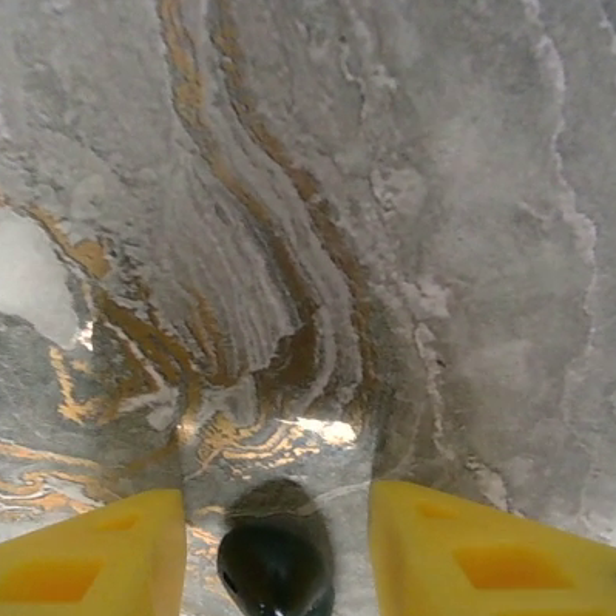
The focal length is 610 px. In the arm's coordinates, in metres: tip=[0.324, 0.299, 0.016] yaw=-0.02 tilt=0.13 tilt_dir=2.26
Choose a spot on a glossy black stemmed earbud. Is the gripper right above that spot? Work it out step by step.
Glossy black stemmed earbud: at (275, 573)
Where the gripper would land: (276, 505)
Gap right in the image ≈ 0.000 m
Gap up in the image ≈ -0.007 m
Image right, in the arm's axes = (cos(yaw), sin(yaw)) = (cos(-0.02), sin(-0.02)) = (1.000, -0.020)
Image up, in the arm's axes = (-sin(yaw), cos(yaw)) = (0.020, 1.000)
Move = gap right × image right + gap up × image up = 0.000 × (1.000, -0.020) + (-0.007) × (0.020, 1.000) = (0.000, -0.007) m
New position = tip + move = (0.324, 0.299) + (0.000, -0.007) = (0.324, 0.292) m
Distance to move = √(0.000² + (-0.007)²) = 0.007 m
Lined up (within 0.02 m)? 0.007 < 0.02, so yes
